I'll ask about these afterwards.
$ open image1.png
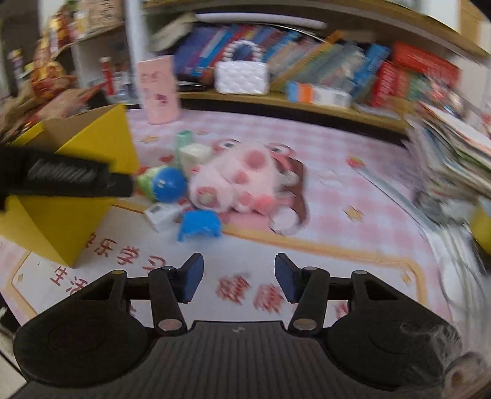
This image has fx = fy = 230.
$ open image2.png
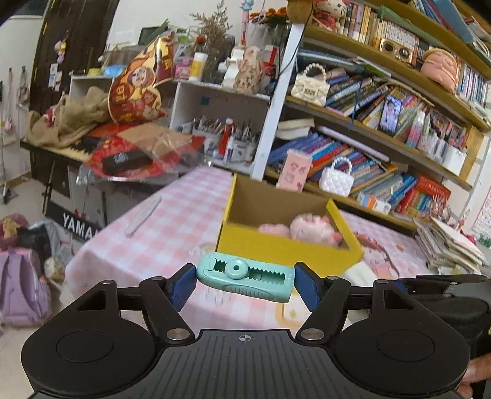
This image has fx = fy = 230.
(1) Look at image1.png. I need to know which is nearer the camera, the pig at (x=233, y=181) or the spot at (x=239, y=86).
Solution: pig at (x=233, y=181)
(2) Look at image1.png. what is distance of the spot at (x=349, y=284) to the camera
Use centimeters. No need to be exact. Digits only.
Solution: 8
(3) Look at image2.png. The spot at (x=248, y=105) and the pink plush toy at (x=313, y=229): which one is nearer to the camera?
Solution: pink plush toy at (x=313, y=229)
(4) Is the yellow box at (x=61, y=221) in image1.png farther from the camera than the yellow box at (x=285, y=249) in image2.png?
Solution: no
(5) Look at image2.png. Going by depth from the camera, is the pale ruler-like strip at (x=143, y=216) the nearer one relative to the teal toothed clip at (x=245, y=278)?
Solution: no
